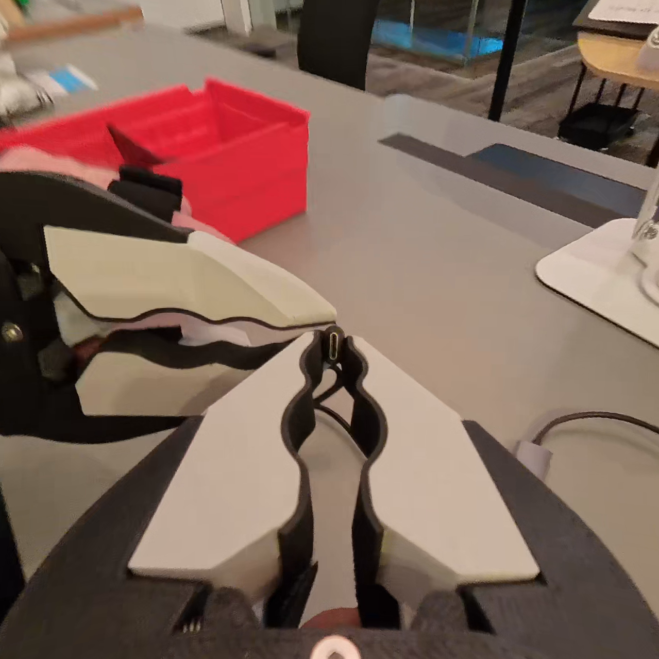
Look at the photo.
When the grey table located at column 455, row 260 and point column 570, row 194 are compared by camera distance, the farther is point column 570, row 194.
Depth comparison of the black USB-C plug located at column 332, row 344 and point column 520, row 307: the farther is point column 520, row 307.
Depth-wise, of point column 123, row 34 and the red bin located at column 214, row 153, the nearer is the red bin located at column 214, row 153.
